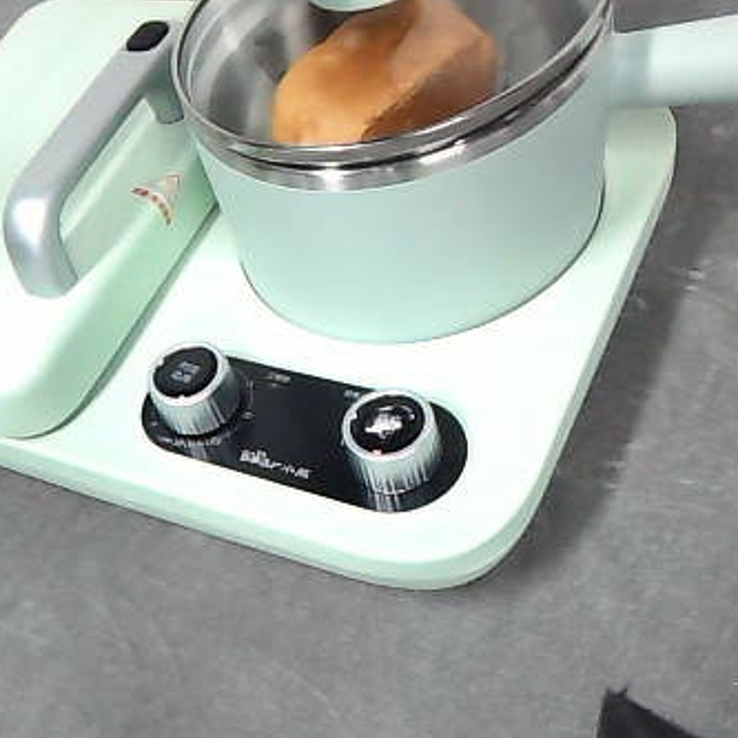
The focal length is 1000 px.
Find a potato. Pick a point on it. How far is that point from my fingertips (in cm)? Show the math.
Where the fingertips would meet: pixel (245, 732), depth ≈ 12.3 cm
Potato: pixel (386, 69), depth ≈ 35.6 cm
Ahead = object depth - fingertip depth = 35.6 - 12.3 = 23.3 cm
Right of the fingertips ≈ 5.2 cm
Down from the fingertips ≈ -18.0 cm
Total distance = √(ahead² + right² + down²) = √(23.3² + 5.2² + (-18.0)²) = 29.9 cm
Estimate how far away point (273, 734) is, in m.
0.378
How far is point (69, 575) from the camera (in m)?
0.444
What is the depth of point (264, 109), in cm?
38.1
